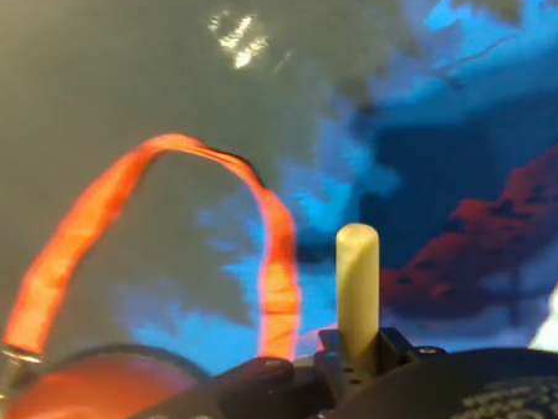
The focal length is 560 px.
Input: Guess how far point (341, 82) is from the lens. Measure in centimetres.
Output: Roughly 38.0 centimetres.
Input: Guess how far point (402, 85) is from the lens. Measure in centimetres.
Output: Roughly 38.0 centimetres.
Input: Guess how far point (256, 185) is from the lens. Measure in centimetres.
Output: Roughly 39.4 centimetres.
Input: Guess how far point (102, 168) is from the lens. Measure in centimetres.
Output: Roughly 39.3 centimetres.
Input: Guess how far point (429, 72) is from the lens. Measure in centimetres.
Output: Roughly 37.8 centimetres.
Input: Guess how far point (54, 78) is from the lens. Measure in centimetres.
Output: Roughly 38.0 centimetres.
